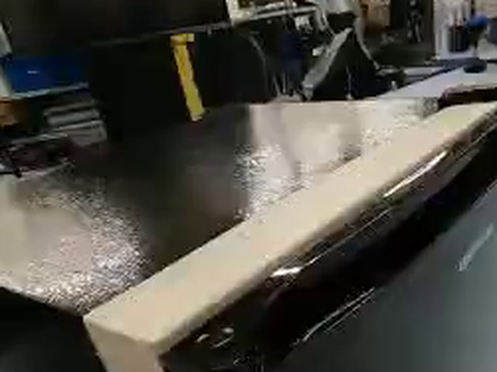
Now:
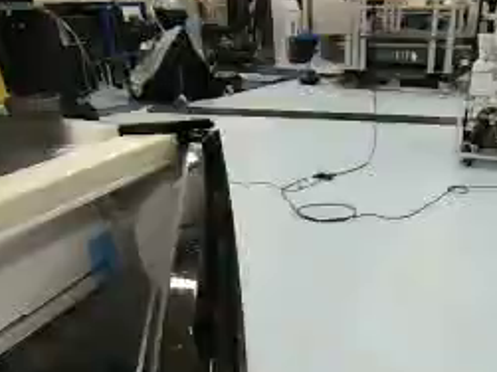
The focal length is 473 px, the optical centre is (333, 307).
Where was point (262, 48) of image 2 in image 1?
[421, 41]
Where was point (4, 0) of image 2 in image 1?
[206, 22]
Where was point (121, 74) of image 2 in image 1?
[294, 81]
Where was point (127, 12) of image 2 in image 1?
[299, 22]
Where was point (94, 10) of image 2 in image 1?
[270, 25]
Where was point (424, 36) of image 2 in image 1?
out of view
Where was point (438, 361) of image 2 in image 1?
out of view
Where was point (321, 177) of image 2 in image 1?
out of view
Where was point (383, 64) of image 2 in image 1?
out of view
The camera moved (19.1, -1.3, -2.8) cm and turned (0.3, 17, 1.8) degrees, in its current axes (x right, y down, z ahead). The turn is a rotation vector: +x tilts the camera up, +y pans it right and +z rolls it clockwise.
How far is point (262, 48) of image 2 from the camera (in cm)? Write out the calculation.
Match in image 1: (421, 41)
Lens distortion: small
Corrected for the turn = (421, 41) rotated by (-0.3, -17, -1.8) degrees = (271, 46)
Parallax in x = 271 - 262 = 9 px, too small to triangulate
Depth ≈ 809.3 cm
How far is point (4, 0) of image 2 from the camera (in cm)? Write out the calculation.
Match in image 1: (206, 22)
Lens distortion: too large to triangulate
Depth ≈ 264.9 cm
